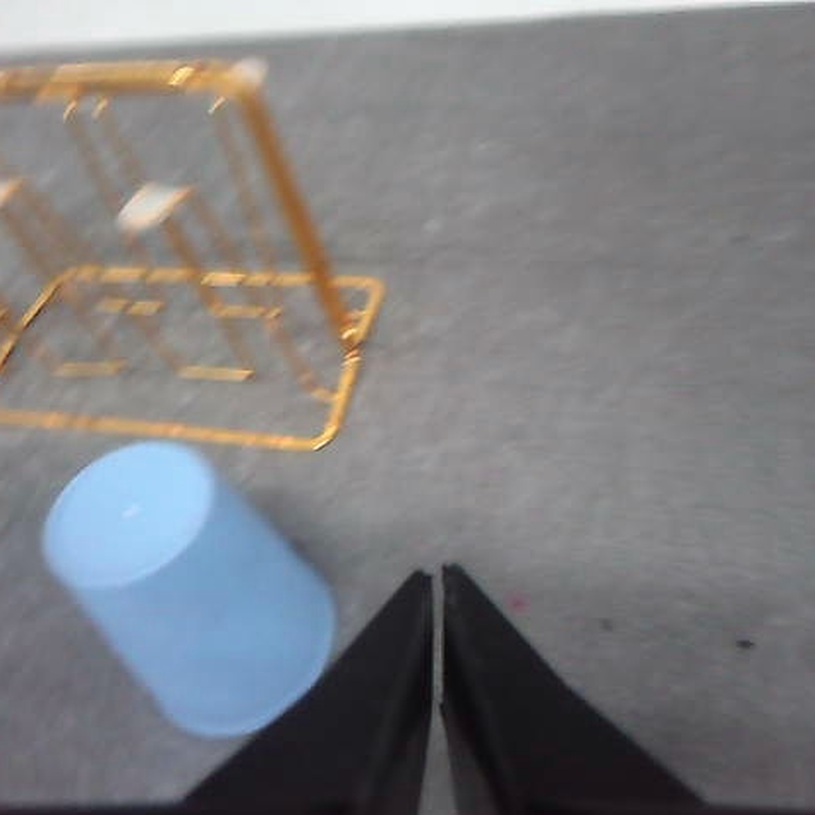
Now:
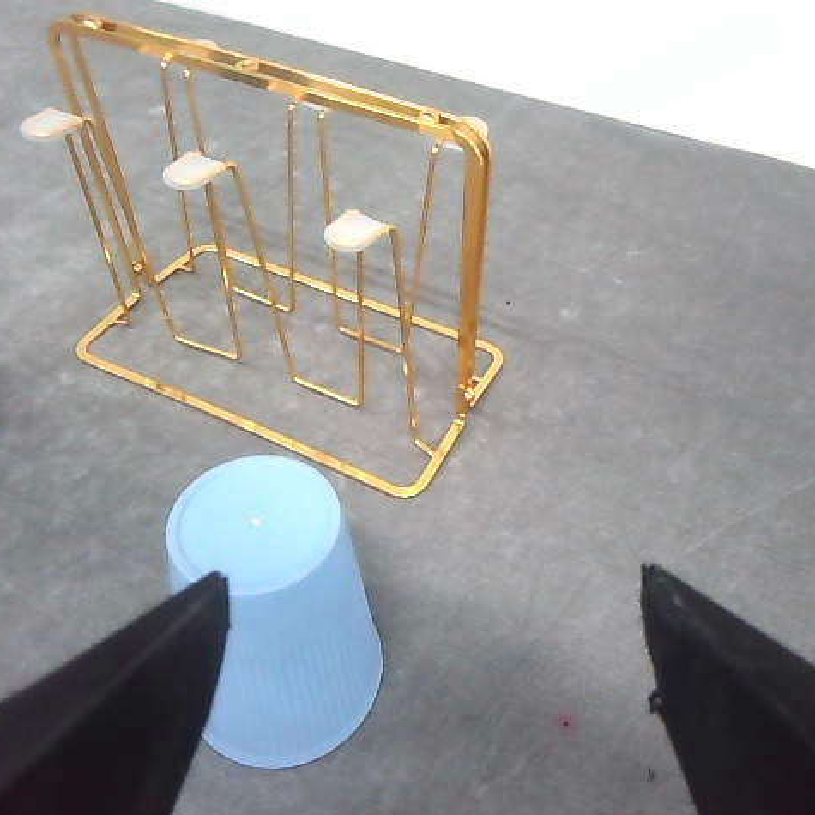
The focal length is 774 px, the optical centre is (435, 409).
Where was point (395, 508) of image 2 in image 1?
[311, 461]
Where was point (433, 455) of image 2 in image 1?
[334, 400]
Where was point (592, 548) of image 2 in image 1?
[505, 436]
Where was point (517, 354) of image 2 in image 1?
[393, 279]
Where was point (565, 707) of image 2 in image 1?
[511, 588]
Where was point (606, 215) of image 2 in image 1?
[449, 119]
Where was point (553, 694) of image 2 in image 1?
[497, 579]
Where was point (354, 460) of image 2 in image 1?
[263, 429]
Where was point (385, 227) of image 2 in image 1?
[180, 192]
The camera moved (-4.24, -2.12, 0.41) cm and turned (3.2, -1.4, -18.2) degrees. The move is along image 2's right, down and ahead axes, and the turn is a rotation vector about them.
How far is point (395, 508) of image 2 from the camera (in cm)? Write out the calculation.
Same point in image 1: (311, 461)
Lens distortion: small
With the camera's turn undone = (311, 461) rotated by (-3.2, 1.4, 18.2) degrees = (313, 465)
Disparity in x = 313 - 395 = -82 px
Pixels from centre = 313 - 435 = -122 px
Depth = (focal length * move right - pixels from centre * move ahead) / disparity = (774 * (-4.24) - (-122) * 0.41) / (-82) = (-3281.76 - (-50.02)) / (-82) = -3231.74 / (-82) = 39.4 cm
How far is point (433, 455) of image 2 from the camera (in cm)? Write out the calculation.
Same point in image 1: (334, 400)
Lens distortion: small
With the camera's turn undone = (334, 400) rotated by (-3.2, 1.4, 18.2) degrees = (354, 414)
Disparity in x = 354 - 433 = -79 px
Pixels from centre = 354 - 435 = -81 px
Depth = (focal length * move right - pixels from centre * move ahead) / disparity = (774 * (-4.24) - (-81) * 0.41) / (-79) = (-3281.76 - (-33.21)) / (-79) = -3248.55 / (-79) = 41.1 cm
